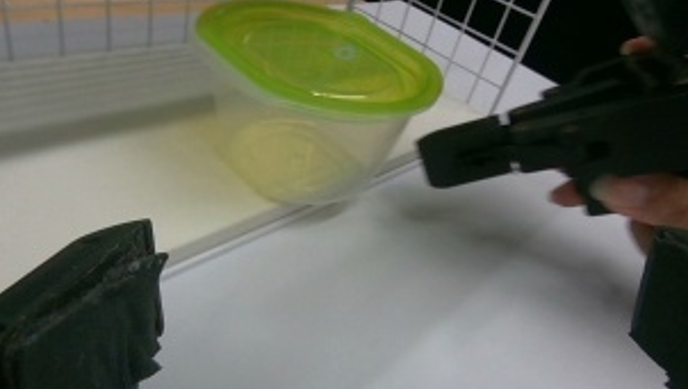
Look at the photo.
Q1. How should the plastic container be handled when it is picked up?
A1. It should be grasped gently by its sides so that the thin plastic is not crushed.

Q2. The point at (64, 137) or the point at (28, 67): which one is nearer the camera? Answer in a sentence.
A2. The point at (64, 137) is nearer.

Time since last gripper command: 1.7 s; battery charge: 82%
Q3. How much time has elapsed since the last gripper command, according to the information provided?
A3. 1.7 s

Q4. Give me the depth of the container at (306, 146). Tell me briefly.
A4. Approximately 0.205 metres.

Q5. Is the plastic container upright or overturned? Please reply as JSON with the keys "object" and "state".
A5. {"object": "plastic container", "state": "upright"}

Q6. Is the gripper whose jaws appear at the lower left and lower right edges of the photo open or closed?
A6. The gripper is open, with its two jaws held well apart.

